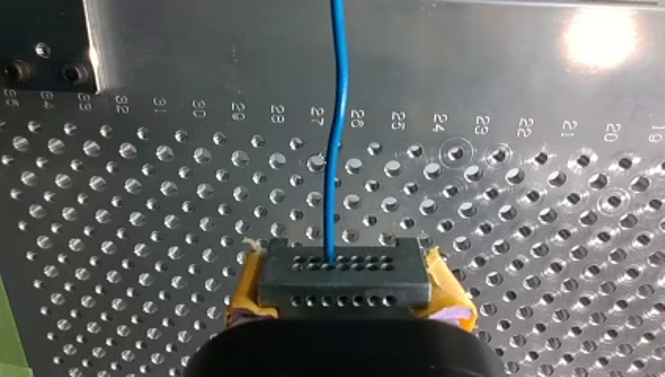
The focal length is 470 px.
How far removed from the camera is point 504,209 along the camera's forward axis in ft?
0.80

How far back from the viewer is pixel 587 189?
0.774ft

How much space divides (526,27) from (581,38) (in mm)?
25

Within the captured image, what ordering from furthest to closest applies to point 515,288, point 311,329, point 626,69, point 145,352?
point 145,352
point 515,288
point 626,69
point 311,329

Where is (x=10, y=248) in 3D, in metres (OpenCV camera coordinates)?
(-0.195, 0.028, 0.284)

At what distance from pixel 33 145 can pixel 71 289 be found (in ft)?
0.31

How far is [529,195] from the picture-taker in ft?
0.79

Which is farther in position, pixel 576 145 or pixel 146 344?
pixel 146 344

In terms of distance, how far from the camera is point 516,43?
212 millimetres

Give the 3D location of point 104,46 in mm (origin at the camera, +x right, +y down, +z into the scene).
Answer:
(-112, -75, 230)

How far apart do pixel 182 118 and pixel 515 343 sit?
22.6cm

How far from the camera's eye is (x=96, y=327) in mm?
306

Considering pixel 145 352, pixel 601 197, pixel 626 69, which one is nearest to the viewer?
pixel 626 69

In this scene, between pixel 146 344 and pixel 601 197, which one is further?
pixel 146 344

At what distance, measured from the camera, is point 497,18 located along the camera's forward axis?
0.684 feet

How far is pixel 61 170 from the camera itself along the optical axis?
26.0cm

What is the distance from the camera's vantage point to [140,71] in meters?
0.23

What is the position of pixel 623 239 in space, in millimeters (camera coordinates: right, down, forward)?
(149, 19, 245)

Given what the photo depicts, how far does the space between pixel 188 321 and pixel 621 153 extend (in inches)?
10.10

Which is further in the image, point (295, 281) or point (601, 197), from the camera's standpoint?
point (601, 197)

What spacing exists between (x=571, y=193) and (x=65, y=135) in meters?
0.26

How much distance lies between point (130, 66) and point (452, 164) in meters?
0.17

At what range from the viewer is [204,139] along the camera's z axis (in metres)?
0.24
